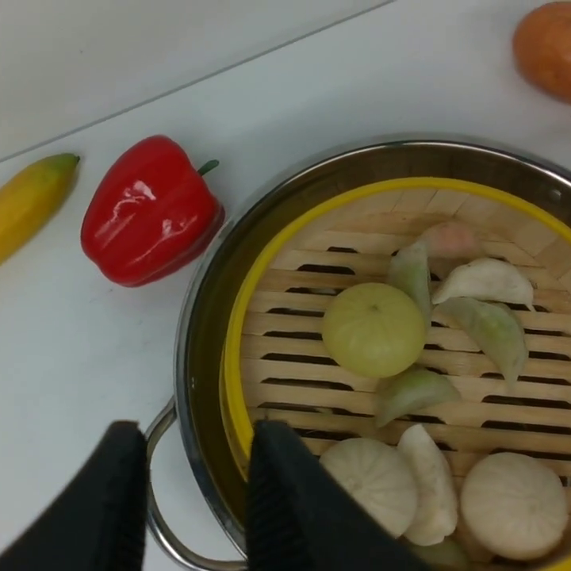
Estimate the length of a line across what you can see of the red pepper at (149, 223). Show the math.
Actual size ~ 8.9 cm
Opposite edges: (120, 284), (185, 153)
Size in the image = sqrt((185 - 120)**2 + (284 - 153)**2) = 146 px
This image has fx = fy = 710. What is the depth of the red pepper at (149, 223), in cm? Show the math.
Depth = focal length * actual size / size in the image = 710 * 8.9 / 146 = 43.3 cm
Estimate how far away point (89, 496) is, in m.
0.089
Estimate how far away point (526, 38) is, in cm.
48.6
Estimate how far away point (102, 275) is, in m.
0.480
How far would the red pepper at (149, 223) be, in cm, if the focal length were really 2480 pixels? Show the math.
Depth = focal length * actual size / size in the image = 2480 * 8.9 / 146 = 151.2 cm
